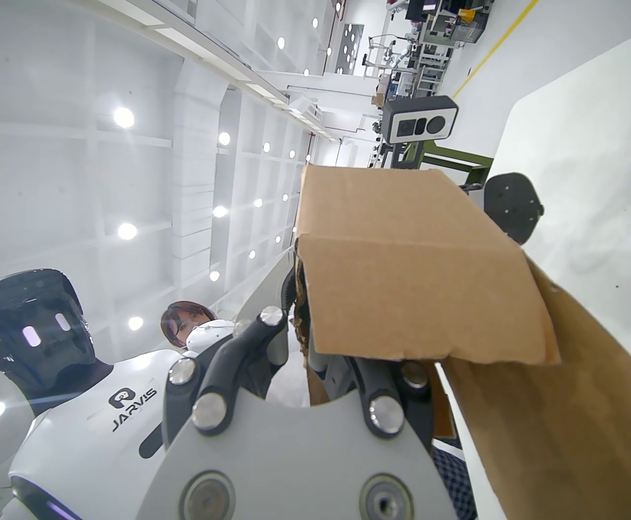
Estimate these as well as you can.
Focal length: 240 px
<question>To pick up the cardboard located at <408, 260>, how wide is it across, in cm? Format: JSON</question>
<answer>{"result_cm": 7.6}</answer>
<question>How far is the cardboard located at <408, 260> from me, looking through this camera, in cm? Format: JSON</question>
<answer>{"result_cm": 7.8}</answer>
